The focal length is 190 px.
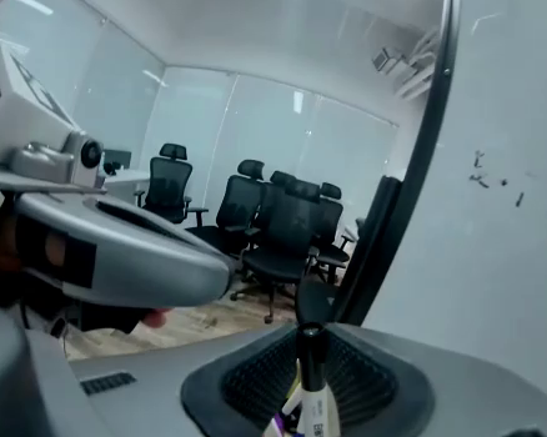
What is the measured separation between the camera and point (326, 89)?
2199 mm

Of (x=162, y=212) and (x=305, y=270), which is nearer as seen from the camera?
(x=305, y=270)

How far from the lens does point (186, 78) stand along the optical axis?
2366mm

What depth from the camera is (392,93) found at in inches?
81.54

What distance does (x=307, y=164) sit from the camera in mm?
2444

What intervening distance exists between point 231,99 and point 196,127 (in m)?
0.612

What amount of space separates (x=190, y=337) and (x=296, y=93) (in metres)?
2.851

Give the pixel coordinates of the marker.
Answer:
(315, 418)

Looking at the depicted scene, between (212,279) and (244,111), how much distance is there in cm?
274.9

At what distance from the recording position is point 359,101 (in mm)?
2178

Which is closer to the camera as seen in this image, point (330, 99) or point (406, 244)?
point (406, 244)

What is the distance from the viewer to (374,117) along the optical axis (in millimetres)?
2192

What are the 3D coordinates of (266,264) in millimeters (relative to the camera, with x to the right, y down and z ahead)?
(-62, 371, 1520)

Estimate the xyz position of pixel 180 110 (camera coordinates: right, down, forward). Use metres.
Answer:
(-1.365, -1.536, 2.475)

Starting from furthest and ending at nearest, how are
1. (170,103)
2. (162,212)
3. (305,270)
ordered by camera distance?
(170,103), (162,212), (305,270)

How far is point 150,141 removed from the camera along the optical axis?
2614 mm

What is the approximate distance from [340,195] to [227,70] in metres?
2.310

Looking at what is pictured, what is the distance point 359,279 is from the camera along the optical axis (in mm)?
165
